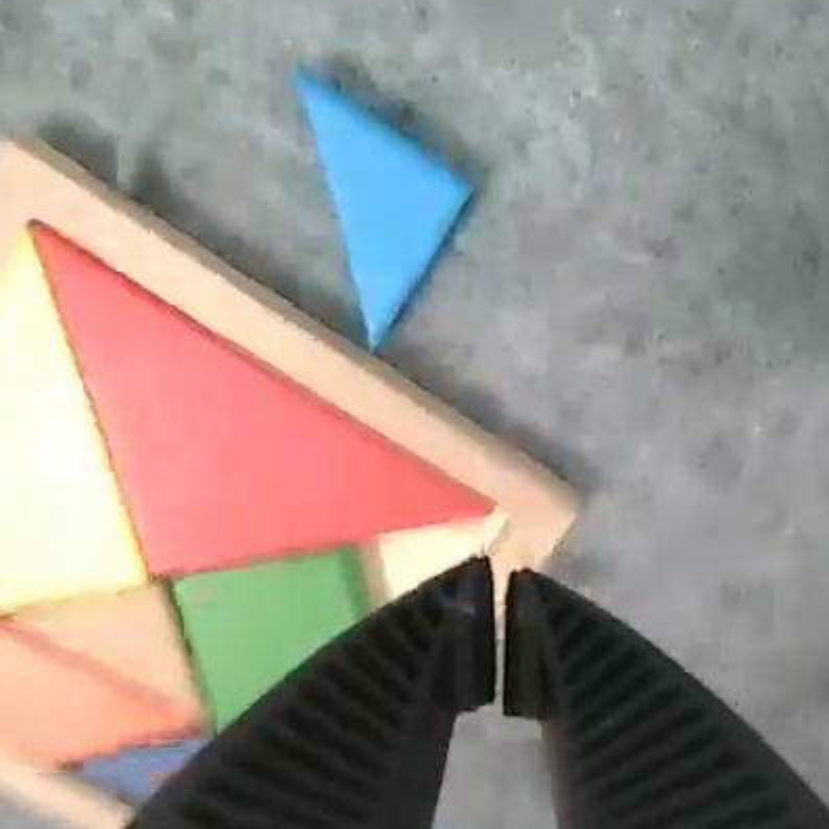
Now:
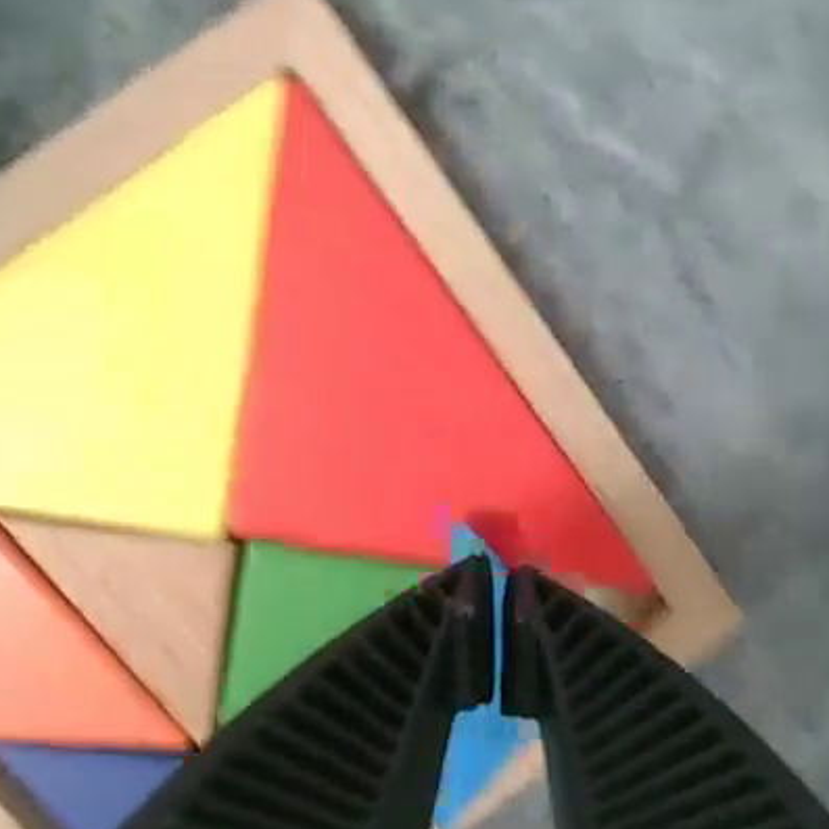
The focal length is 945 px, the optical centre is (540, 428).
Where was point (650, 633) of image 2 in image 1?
[506, 545]
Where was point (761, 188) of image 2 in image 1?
[466, 139]
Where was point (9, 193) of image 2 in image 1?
out of view
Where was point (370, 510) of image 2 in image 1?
[245, 526]
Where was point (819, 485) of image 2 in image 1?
[620, 373]
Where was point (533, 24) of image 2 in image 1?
[215, 78]
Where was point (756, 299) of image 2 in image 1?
[502, 237]
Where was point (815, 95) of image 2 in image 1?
[478, 35]
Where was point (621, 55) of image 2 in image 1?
[298, 73]
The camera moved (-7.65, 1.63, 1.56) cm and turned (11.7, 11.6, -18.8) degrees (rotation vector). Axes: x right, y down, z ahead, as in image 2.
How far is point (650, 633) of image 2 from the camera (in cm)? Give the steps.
In image 1: (506, 545)
Lens distortion: small
Without the rotation = (506, 545) rotated by (-11.7, -11.6, 18.8) degrees = (234, 701)
Shift in x = 234 − 650 = -416 px
Pixels from centre = 234 − 540 = -306 px
Depth = (focal length × move right − pixels from centre × move ahead) ÷ shift = (945 × (-7.65) − (-306) × 1.56) ÷ (-416) = (-7229.25 − (-477.36)) ÷ (-416) = -6751.89 ÷ (-416) = 16.2 cm
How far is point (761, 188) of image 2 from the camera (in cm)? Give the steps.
In image 1: (466, 139)
Lens distortion: small
Without the rotation = (466, 139) rotated by (-11.7, -11.6, 18.8) degrees = (344, 294)
Shift in x = 344 − 761 = -417 px
Pixels from centre = 344 − 540 = -196 px
Depth = (focal length × move right − pixels from centre × move ahead) ÷ shift = (945 × (-7.65) − (-196) × 1.56) ÷ (-417) = (-7229.25 − (-305.76)) ÷ (-417) = -6923.49 ÷ (-417) = 16.6 cm
